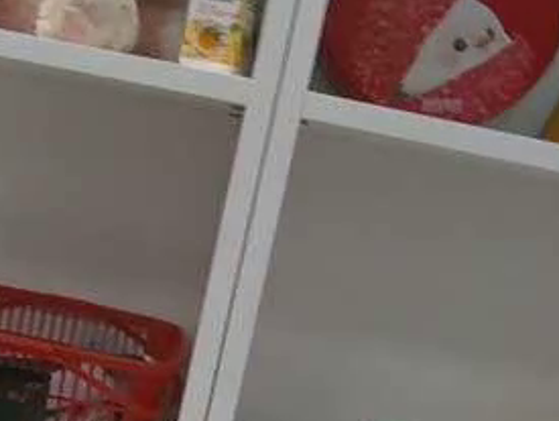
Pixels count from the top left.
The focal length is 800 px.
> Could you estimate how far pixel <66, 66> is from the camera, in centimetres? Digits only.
52.3
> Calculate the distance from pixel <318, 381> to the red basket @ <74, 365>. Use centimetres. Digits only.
28.4
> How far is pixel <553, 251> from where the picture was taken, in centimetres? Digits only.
79.8
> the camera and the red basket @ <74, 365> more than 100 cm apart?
no
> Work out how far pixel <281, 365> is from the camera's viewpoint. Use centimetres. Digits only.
79.1
